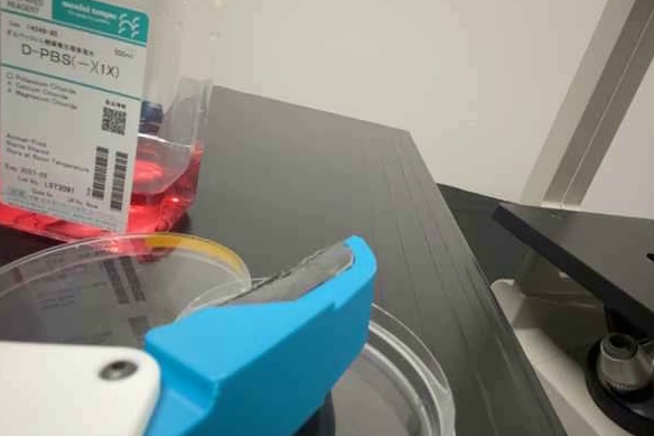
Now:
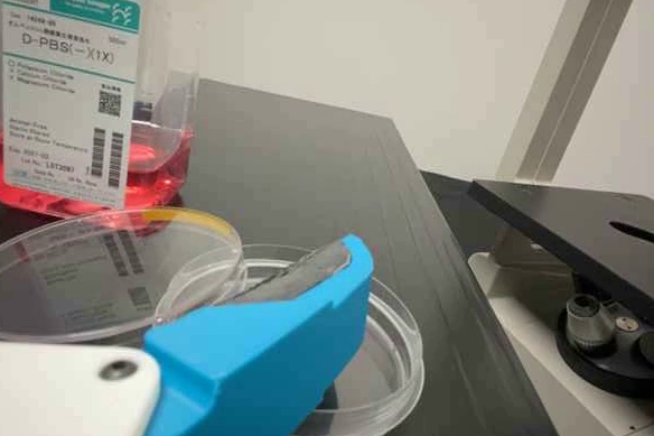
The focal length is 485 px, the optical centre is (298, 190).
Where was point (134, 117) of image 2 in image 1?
[141, 131]
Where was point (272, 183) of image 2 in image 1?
[285, 202]
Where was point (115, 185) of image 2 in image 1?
[118, 208]
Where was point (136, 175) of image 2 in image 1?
[140, 196]
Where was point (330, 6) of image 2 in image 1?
[348, 13]
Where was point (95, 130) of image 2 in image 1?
[98, 149]
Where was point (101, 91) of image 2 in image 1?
[105, 107]
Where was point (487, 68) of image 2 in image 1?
[509, 80]
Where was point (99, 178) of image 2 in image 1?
[100, 200]
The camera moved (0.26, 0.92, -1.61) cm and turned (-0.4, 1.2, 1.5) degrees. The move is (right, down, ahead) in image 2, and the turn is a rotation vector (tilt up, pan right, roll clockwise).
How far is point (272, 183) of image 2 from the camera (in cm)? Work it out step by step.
Same point in image 1: (285, 202)
Lens distortion: small
With the camera's turn undone = (285, 202) rotated by (0.4, -1.2, -1.5) degrees = (275, 199)
Parallax in y = 199 − 183 = 16 px
Pixels from centre = 199 − 190 = 9 px
Depth = (focal length × move down − pixels from centre × move ahead) ÷ parallax = (485 × 0.92 − 9 × (-1.61)) ÷ 16 = (446.2 − (-14.49)) ÷ 16 = 460.69 ÷ 16 = 28.8 cm
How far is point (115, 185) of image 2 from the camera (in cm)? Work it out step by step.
Same point in image 1: (118, 208)
Lens distortion: small
With the camera's turn undone = (118, 208) rotated by (0.4, -1.2, -1.5) degrees = (107, 210)
Parallax in y = 210 − 185 = 25 px
Pixels from centre = 210 − 190 = 20 px
Depth = (focal length × move down − pixels from centre × move ahead) ÷ parallax = (485 × 0.92 − 20 × (-1.61)) ÷ 25 = (446.2 − (-32.2)) ÷ 25 = 478.4 ÷ 25 = 19.1 cm
